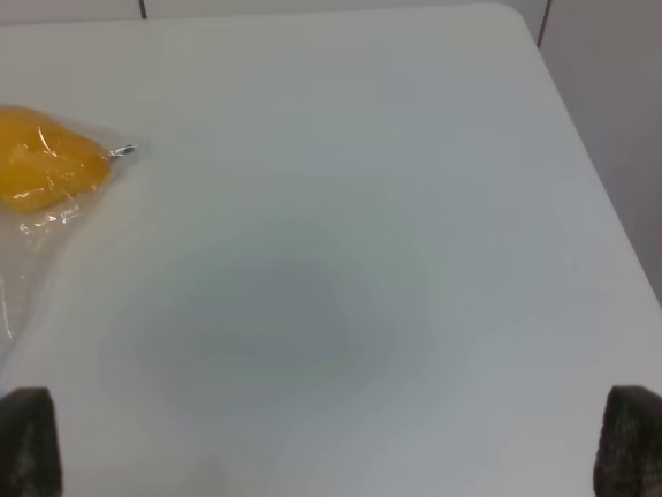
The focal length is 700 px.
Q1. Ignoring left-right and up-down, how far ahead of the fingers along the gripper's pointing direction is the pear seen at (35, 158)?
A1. About 366 mm, forward only.

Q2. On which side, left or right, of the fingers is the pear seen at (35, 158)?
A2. It's left for the pear seen at (35, 158).

